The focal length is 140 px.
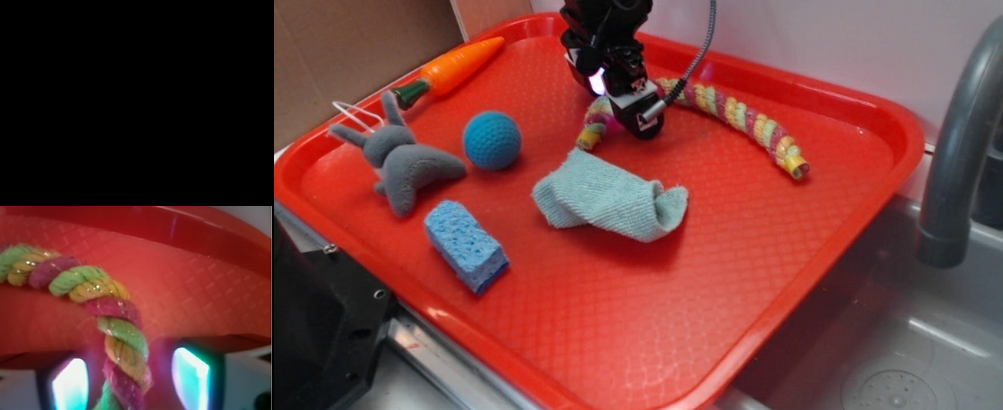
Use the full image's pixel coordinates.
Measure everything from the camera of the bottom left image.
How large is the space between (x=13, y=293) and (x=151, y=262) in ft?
0.23

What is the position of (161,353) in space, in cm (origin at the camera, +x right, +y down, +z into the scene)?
(1.5, 2.0, 6.5)

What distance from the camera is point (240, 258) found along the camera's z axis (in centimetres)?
7.4

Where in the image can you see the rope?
(116, 333)

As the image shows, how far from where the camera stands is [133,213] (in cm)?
6.6

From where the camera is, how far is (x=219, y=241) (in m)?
0.07

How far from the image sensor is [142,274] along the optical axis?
0.07 meters

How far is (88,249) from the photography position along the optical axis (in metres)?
0.07

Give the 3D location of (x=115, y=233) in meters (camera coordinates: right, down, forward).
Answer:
(-0.007, -0.040, 0.072)

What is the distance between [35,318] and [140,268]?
0.06 metres

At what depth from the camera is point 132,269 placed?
0.07 metres

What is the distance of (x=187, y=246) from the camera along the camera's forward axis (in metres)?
0.07

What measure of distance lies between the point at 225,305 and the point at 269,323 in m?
0.03

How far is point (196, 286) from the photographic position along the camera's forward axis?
2.87 inches

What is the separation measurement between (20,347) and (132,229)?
0.08 meters
